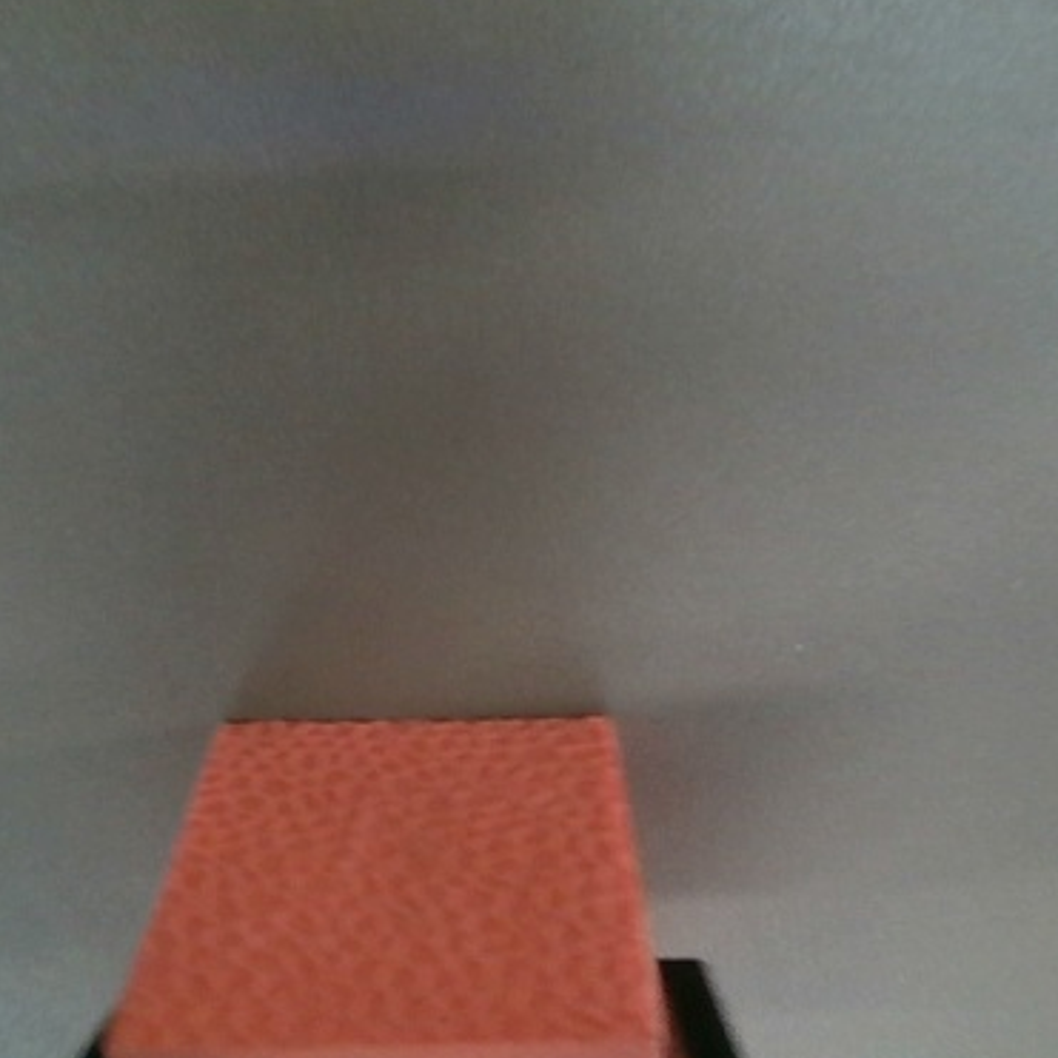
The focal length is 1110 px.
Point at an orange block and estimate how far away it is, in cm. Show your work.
Pixel: (386, 1033)
Edges: (124, 1000), (657, 1000)
Apparent size = 657 - 124 = 533 px
Real size ≈ 5.8 cm
Distance from the camera = focal length * real size / apparent size = 1110 * 5.8 / 533 = 12.1 cm
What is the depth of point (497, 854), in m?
0.14
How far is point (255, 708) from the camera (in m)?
0.17
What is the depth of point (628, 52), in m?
0.12
